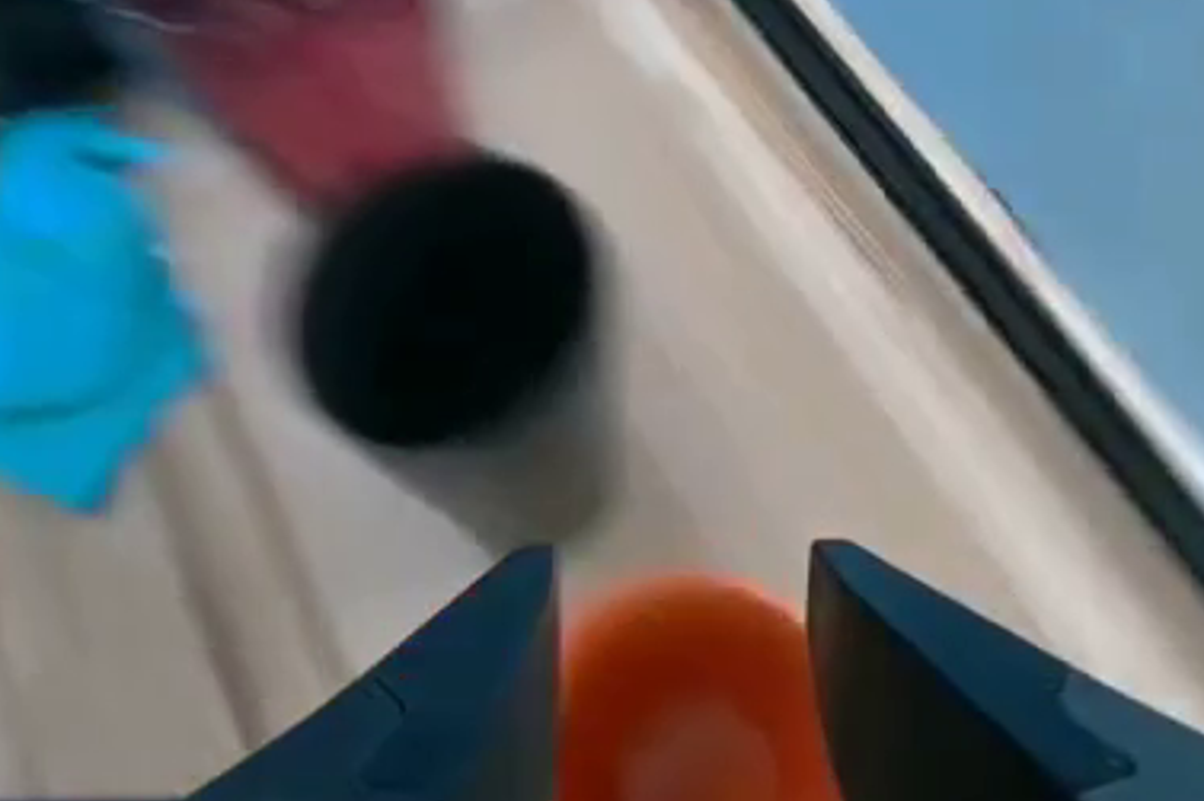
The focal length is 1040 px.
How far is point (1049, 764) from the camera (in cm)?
6.2
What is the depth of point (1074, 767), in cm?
6.2
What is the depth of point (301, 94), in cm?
32.3
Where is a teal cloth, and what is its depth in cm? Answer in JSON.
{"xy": [55, 355], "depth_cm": 54.8}
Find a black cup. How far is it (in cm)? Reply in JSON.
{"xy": [467, 224], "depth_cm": 31.4}
